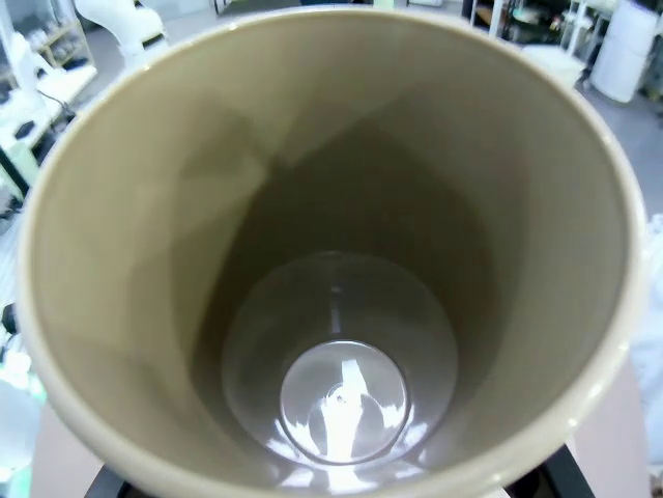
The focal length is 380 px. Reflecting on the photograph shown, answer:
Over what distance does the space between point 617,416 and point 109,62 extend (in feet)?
13.067

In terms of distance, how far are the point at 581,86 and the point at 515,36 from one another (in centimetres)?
65.9

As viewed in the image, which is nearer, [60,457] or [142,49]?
[60,457]

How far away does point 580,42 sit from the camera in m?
2.191

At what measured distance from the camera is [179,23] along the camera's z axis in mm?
3163

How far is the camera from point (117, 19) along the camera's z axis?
0.576 metres

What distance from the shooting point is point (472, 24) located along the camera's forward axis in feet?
9.196

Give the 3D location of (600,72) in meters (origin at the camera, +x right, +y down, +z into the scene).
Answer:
(2.130, -1.486, 2.168)

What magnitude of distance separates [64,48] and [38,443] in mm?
3398

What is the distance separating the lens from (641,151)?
1.810 metres

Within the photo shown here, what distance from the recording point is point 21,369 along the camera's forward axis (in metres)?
0.421

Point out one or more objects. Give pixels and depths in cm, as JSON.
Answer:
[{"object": "tumbler", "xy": [333, 259], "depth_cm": 16.4}]

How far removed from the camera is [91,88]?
2.451m

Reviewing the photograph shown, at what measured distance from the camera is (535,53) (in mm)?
1940

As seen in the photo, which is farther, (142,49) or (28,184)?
(142,49)

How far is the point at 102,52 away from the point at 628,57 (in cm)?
482.1

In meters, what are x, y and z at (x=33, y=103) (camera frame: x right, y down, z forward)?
(-0.858, -0.446, 0.758)
